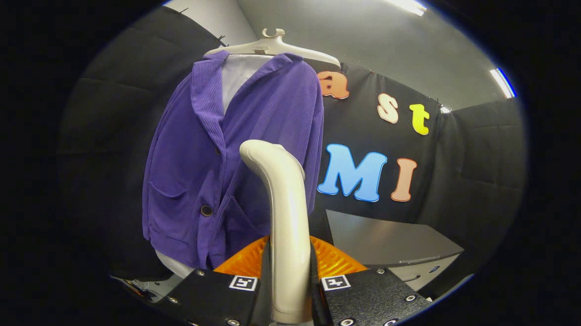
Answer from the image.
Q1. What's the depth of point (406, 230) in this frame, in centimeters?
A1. 43.2

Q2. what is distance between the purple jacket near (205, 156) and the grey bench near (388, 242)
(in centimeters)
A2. 49.1

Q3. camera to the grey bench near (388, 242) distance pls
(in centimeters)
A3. 32.7

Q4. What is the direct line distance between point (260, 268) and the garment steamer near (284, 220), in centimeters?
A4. 4.5

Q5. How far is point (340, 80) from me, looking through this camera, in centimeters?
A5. 86.8

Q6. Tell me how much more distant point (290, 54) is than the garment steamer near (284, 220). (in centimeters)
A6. 15.5

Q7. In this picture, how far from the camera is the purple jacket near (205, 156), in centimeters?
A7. 25.3

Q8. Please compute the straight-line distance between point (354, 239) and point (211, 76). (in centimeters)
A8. 53.6

